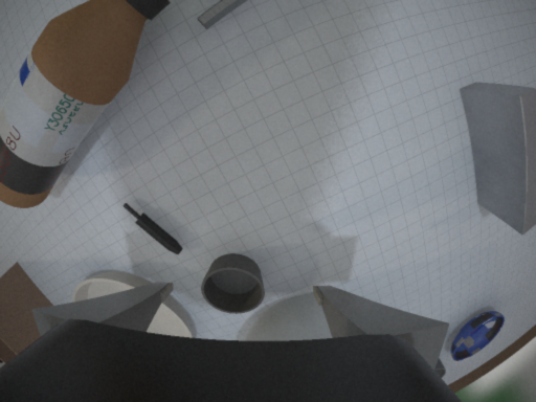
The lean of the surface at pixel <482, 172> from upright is 0°.
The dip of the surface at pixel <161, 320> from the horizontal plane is 0°.
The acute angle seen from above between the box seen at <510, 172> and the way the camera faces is 24°.
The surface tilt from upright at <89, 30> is 57°.
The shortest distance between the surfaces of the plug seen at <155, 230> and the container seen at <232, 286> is 2 cm.
